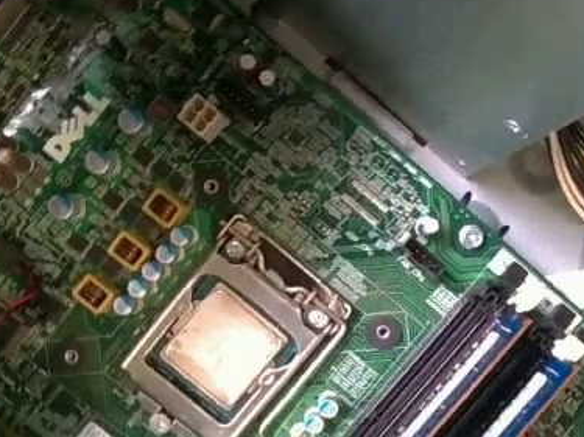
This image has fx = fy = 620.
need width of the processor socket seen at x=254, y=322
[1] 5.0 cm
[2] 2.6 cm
[1] 5.0 cm
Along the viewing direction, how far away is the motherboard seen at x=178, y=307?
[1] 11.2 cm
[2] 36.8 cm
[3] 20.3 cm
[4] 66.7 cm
[3] 20.3 cm
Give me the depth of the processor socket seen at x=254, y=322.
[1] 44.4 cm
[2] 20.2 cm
[2] 20.2 cm
